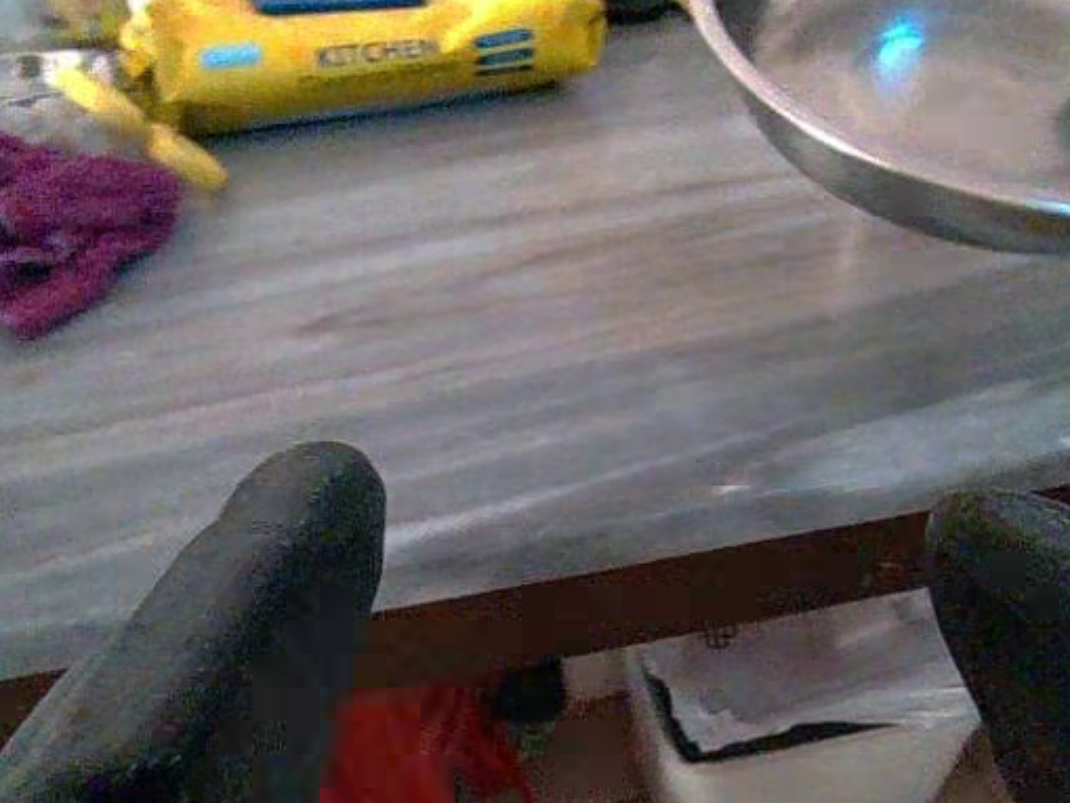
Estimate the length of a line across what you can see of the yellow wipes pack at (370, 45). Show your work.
True size ≈ 24.7 cm
Edges: (126, 66), (604, 26)
Size in pixels = √((604 − 126)² + (66 − 26)²) = 480 px
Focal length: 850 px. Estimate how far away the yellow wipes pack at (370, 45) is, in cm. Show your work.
Distance = focal length × true size / size in pixels = 850 × 24.7 / 480 = 43.7 cm
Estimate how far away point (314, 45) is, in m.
0.416
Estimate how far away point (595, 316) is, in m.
0.253
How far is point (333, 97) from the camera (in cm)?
42.7
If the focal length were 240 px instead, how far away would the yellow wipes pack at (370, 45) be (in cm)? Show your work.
Distance = focal length × true size / size in pixels = 240 × 24.7 / 480 = 12.3 cm
